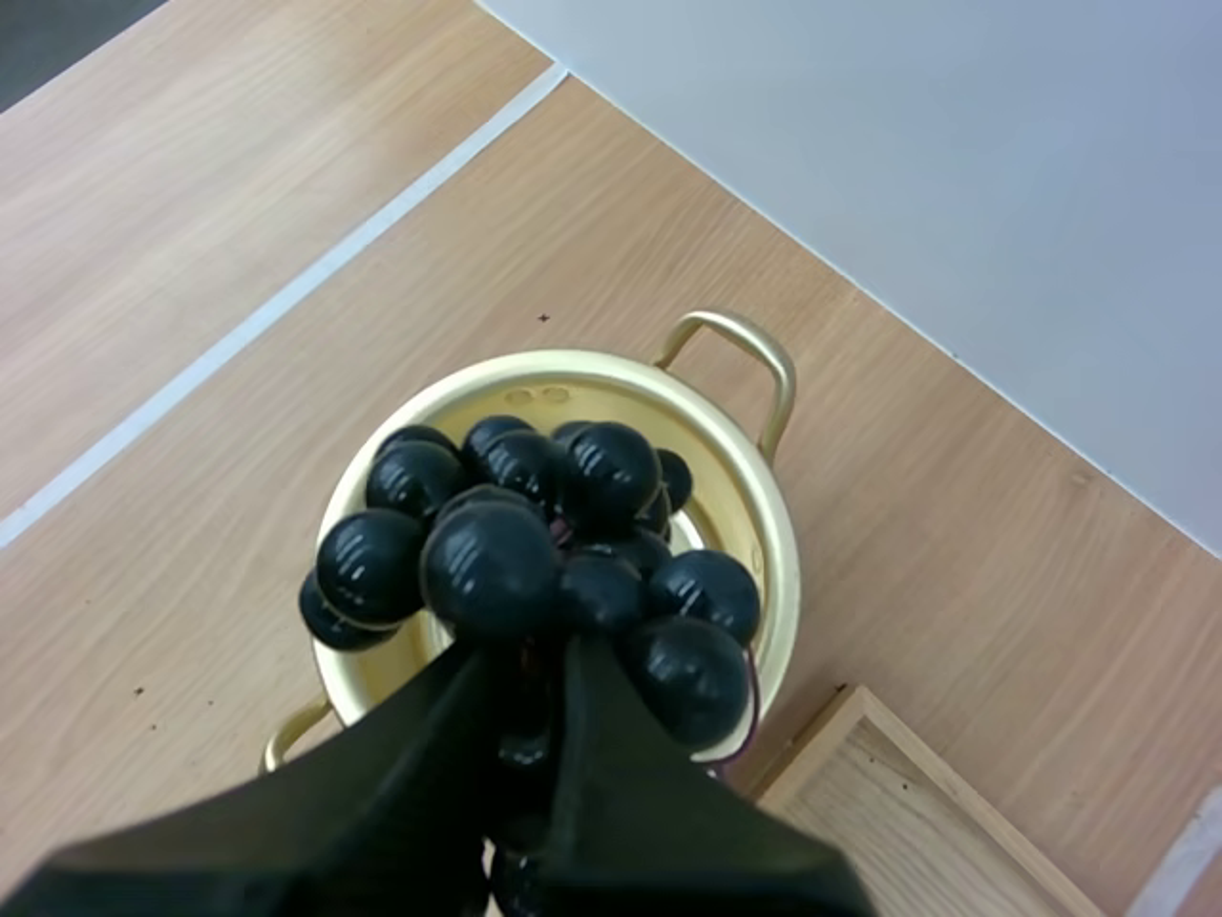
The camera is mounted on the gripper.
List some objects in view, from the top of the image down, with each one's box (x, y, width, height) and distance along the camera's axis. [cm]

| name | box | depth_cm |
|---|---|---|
| gold metal pot | [262, 311, 538, 459] | 25.8 |
| wooden tray | [760, 688, 342, 229] | 27.4 |

